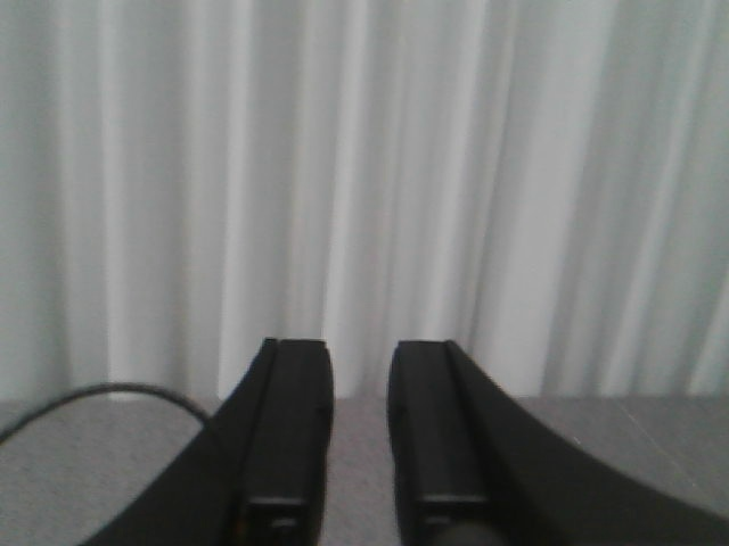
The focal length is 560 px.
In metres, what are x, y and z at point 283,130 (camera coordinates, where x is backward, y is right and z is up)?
(-0.636, -0.094, 0.134)

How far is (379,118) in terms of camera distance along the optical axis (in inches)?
25.19

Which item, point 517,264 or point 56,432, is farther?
point 517,264

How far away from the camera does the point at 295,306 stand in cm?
72.6

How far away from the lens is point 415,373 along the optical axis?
0.103 metres

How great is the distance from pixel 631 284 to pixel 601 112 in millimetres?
233

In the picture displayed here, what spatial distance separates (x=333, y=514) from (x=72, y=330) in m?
0.392

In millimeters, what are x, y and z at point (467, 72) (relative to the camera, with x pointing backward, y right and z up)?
(-629, 115, 197)

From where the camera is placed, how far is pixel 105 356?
2.289 ft

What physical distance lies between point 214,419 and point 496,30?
0.617m

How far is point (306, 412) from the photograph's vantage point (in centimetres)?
8.8

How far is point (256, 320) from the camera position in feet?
2.314

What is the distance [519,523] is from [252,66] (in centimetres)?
60.0

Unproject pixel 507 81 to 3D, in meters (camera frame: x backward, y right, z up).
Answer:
(-0.646, 0.164, 0.192)

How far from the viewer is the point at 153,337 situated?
0.703 meters

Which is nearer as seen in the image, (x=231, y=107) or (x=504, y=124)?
(x=231, y=107)

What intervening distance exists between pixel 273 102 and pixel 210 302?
26.0cm

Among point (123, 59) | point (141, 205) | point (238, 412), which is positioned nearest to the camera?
point (238, 412)

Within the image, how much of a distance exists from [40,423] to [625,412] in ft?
2.360

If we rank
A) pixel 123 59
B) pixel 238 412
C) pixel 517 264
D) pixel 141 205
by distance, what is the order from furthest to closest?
pixel 517 264 → pixel 141 205 → pixel 123 59 → pixel 238 412

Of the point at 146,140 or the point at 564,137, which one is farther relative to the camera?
the point at 564,137

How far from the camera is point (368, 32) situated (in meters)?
0.604

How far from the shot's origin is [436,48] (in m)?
0.632
